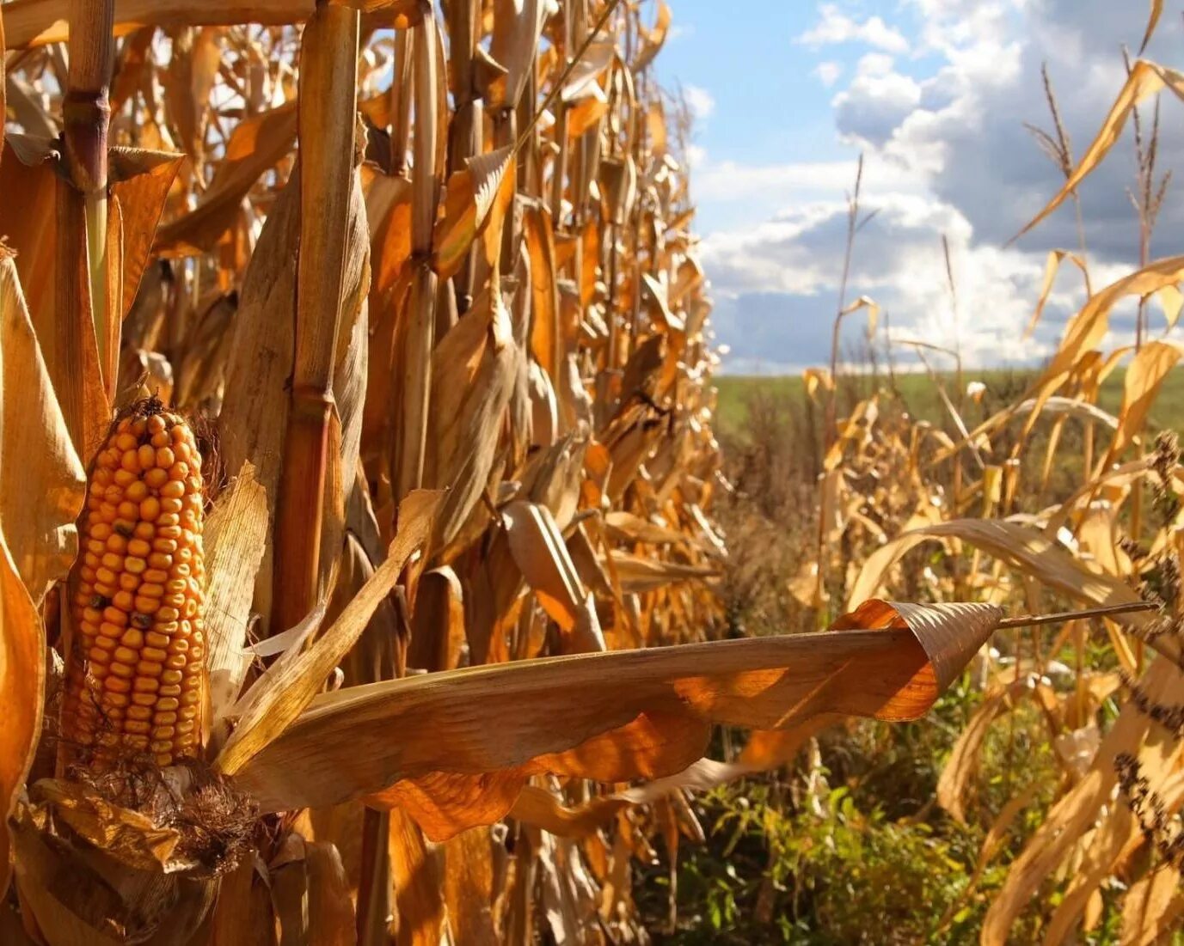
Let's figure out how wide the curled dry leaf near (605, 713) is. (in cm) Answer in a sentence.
The real width of the curled dry leaf near (605, 713) is roughly 6.0 centimeters.
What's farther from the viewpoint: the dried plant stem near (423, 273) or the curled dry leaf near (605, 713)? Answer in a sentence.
In terms of distance to the camera, between the dried plant stem near (423, 273) and the curled dry leaf near (605, 713) the larger belongs to the dried plant stem.
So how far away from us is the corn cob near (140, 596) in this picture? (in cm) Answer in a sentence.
Measured from the camera, the corn cob near (140, 596) is 70.6 centimeters away.
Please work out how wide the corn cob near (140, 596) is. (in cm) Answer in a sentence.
In reality, the corn cob near (140, 596) is 5.5 centimeters wide.
